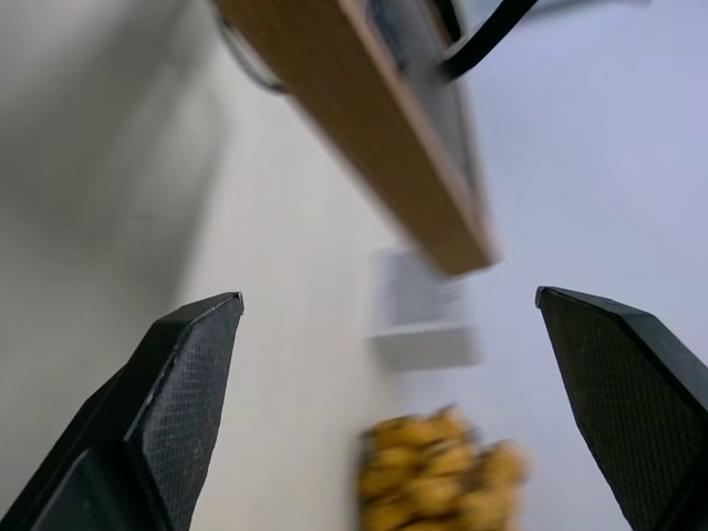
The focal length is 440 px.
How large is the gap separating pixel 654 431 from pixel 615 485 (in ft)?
0.053

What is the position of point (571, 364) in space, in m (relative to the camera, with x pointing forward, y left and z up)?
(0.089, -0.046, -0.021)

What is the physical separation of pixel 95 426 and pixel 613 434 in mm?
81

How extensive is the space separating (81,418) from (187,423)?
0.053 feet

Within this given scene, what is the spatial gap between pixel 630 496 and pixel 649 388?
0.019 metres

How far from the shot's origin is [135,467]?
0.186 feet

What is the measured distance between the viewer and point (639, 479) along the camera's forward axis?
68 millimetres

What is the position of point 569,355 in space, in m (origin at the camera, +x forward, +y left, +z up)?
(0.090, -0.046, -0.019)

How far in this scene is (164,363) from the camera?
6.5cm

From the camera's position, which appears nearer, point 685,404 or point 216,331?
point 685,404

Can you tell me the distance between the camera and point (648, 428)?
66 millimetres

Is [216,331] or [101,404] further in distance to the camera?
[216,331]

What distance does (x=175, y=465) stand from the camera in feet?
0.214

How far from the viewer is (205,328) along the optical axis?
0.078 metres

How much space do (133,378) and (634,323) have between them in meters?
0.080

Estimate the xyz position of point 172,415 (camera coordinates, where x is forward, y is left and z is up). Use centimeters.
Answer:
(6.4, 2.6, -2.2)

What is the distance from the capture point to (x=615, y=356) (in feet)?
0.242

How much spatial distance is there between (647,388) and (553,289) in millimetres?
38

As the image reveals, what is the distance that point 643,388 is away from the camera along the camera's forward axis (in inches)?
2.63

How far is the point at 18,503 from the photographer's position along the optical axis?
52 millimetres

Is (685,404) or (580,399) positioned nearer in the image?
(685,404)
